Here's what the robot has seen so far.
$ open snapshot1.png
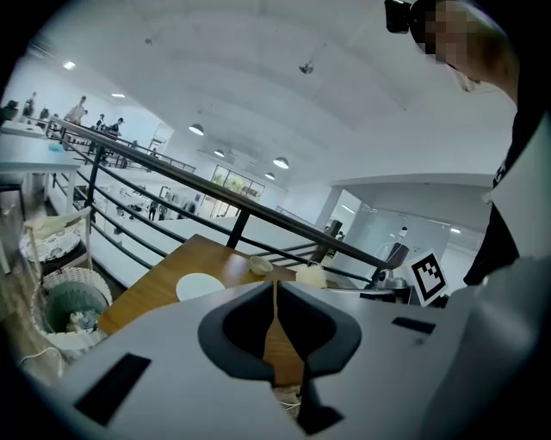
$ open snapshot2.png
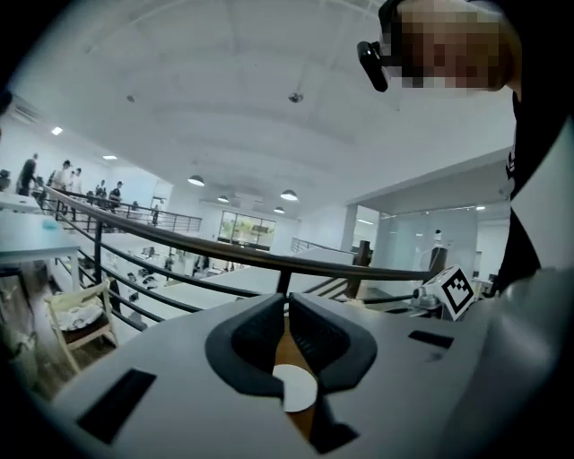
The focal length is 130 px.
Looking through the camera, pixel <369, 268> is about 0.78 m away.
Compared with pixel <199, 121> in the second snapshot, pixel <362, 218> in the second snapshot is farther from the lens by 1.17 m.
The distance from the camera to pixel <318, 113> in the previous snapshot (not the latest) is 2.68 m.
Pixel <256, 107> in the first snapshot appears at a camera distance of 3.16 m.
